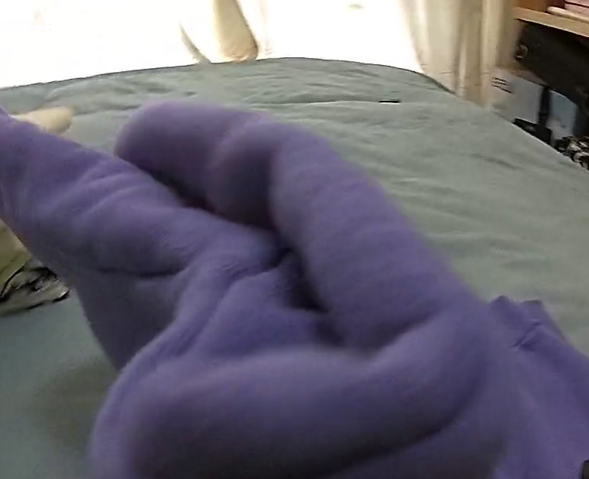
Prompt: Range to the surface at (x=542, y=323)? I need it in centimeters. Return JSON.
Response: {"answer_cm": 42.4}

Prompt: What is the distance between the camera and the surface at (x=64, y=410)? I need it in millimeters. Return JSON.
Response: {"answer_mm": 334}

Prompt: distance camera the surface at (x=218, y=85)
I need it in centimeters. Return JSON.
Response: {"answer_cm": 109.6}

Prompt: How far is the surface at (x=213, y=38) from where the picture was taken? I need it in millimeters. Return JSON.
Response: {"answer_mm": 1229}

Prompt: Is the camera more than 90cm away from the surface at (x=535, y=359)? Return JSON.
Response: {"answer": false}

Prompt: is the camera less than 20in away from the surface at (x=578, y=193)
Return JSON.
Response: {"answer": false}

